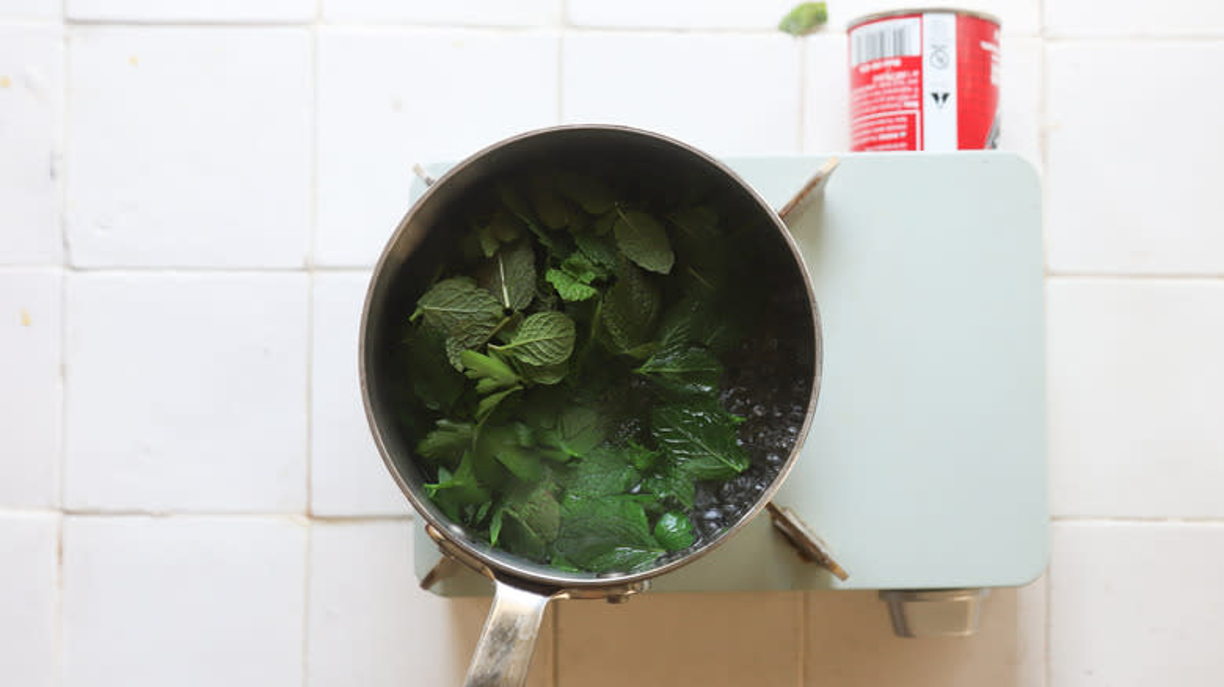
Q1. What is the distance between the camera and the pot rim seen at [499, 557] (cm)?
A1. 43.7 centimeters

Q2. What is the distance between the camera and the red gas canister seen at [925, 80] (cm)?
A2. 49.9 centimeters

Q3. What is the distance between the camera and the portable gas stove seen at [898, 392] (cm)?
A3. 49.5 centimeters

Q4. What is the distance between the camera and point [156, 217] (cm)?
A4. 57.7 centimeters

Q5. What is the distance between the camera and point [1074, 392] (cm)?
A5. 57.2 centimeters

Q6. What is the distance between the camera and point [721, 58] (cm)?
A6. 57.4 centimeters

